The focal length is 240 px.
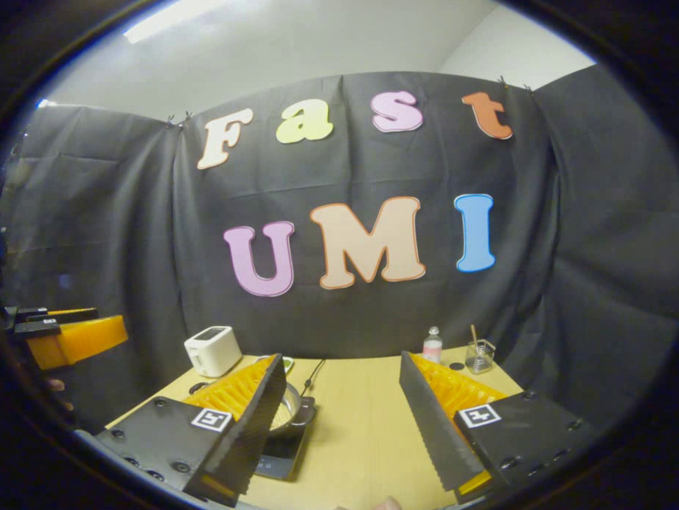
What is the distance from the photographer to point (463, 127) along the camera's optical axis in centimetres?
69.4

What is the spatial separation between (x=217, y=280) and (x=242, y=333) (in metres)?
0.255

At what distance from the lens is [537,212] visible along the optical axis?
66.8cm

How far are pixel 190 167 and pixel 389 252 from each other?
936 millimetres

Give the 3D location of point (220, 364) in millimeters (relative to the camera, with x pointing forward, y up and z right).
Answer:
(652, -417, -405)

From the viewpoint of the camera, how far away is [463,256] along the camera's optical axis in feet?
2.422

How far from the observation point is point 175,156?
849mm

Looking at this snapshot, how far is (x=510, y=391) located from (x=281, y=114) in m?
1.341

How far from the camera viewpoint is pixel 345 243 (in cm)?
77.8

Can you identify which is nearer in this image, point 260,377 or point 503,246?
point 260,377

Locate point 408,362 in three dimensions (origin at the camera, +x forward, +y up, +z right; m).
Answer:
(0.123, -0.072, 0.041)

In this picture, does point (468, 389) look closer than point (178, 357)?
Yes

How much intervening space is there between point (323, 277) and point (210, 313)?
51.1 cm

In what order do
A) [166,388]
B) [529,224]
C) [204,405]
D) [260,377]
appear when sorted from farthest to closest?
1. [529,224]
2. [166,388]
3. [260,377]
4. [204,405]

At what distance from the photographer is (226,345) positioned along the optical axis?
724 millimetres

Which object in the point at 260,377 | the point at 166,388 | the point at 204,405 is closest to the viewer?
the point at 204,405

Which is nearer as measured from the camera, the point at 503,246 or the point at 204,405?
the point at 204,405

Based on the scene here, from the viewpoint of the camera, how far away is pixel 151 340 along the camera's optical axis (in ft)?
2.194

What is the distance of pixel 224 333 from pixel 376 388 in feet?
1.841

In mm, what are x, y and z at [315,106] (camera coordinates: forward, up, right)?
(762, 664, -95)

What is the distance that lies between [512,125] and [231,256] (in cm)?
130.9

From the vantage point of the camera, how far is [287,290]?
31.79 inches

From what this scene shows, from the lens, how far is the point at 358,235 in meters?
0.772
